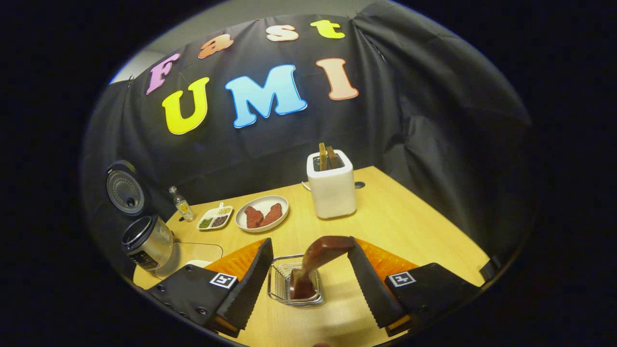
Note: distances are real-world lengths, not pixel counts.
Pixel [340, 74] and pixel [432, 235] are 0.82 metres apart.
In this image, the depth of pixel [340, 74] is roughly 0.60 metres.
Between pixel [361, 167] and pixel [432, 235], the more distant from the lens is pixel [361, 167].
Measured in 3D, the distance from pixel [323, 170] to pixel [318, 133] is 0.37 metres.
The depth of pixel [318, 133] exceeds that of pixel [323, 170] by 0.30 metres.
